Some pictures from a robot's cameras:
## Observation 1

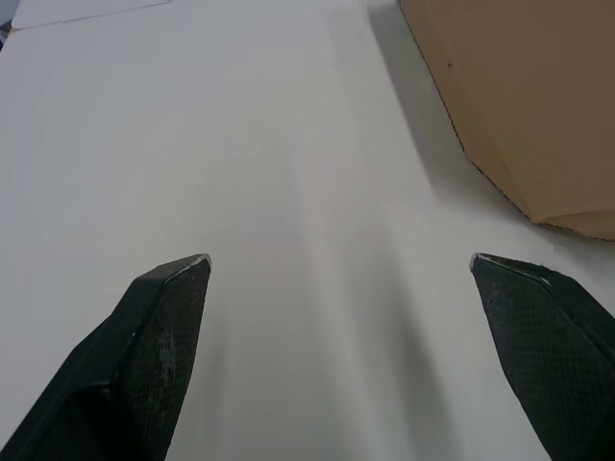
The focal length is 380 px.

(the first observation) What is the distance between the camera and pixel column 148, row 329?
63 millimetres from the camera.
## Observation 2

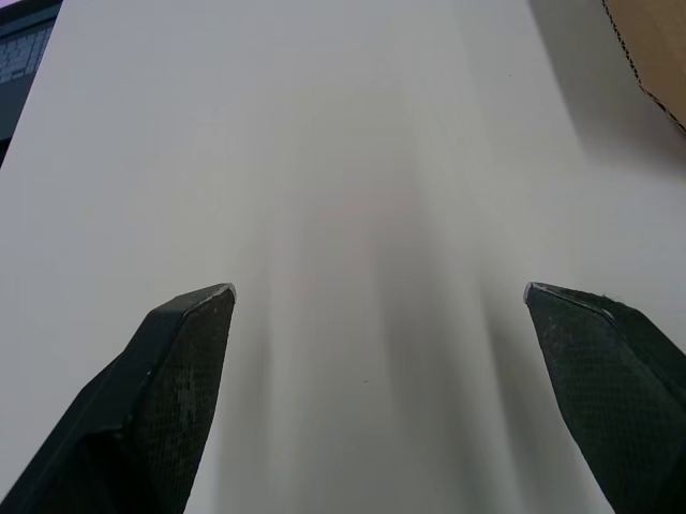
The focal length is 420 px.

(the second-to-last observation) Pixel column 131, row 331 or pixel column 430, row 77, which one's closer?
Pixel column 131, row 331 sits closer.
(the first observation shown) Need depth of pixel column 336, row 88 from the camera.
Roughly 231 millimetres from the viewpoint.
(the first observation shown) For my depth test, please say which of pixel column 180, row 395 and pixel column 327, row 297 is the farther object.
pixel column 327, row 297
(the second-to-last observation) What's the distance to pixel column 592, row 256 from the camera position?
It's about 156 millimetres away.
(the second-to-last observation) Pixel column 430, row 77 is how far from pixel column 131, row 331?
The distance is about 222 millimetres.
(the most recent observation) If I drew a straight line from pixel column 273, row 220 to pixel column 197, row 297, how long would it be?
Best guess: 86 millimetres.
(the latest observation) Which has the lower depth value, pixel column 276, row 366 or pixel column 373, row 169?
Looks like pixel column 276, row 366.
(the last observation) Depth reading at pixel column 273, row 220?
Pixel column 273, row 220 sits about 168 millimetres away.
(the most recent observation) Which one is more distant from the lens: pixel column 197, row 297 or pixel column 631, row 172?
Pixel column 631, row 172 is the more distant one.
